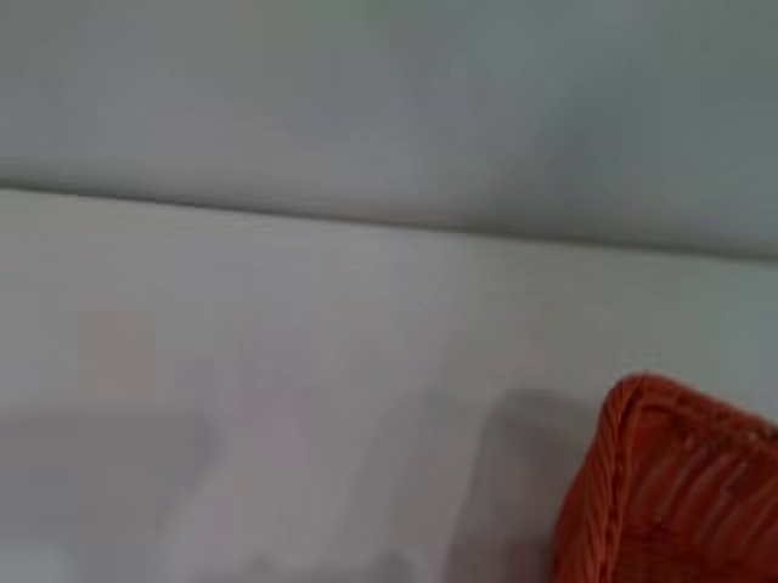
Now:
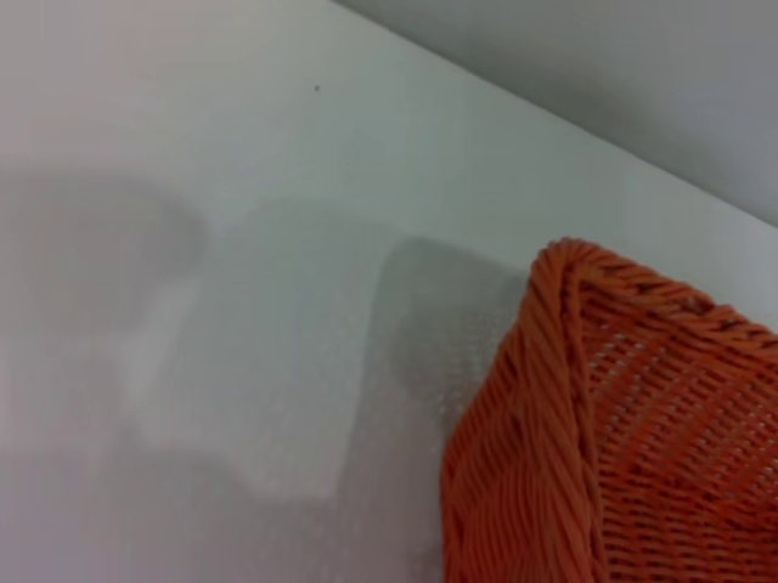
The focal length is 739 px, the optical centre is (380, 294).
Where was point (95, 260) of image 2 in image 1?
[410, 448]
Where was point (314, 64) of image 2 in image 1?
[479, 276]
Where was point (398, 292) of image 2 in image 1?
[590, 414]
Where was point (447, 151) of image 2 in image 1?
[584, 304]
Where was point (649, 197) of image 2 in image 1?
[736, 288]
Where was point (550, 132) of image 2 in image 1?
[647, 266]
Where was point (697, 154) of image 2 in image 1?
[760, 245]
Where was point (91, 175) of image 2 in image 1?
[387, 395]
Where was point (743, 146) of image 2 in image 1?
out of view
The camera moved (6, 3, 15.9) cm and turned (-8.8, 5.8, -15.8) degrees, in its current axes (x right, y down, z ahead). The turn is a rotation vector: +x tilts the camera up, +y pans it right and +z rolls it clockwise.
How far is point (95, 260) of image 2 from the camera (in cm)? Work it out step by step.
In image 1: (410, 448)
Lens distortion: small
Corrected for the turn = (410, 448) rotated by (8.8, -5.8, 15.8) degrees = (309, 326)
Disparity in x = 309 - 95 = 214 px
Pixels from centre = 309 - 380 = -71 px
Depth = (focal length * move right - pixels from centre * move ahead) / disparity = (739 * 6 - (-71) * 15.9) / 214 = (4434 - (-1128.9)) / 214 = 5562.9 / 214 = 26.0 cm
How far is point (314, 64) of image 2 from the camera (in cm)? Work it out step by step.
In image 1: (479, 276)
Lens distortion: small
Corrected for the turn = (479, 276) rotated by (8.8, -5.8, 15.8) degrees = (422, 181)
Disparity in y = 181 - 64 = 117 px
Pixels from centre = 181 - 294 = -113 px
Depth = (focal length * move down - pixels from centre * move ahead) / disparity = (739 * 3 - (-113) * 15.9) / 117 = (2217 - (-1796.7)) / 117 = 4013.7 / 117 = 34.3 cm
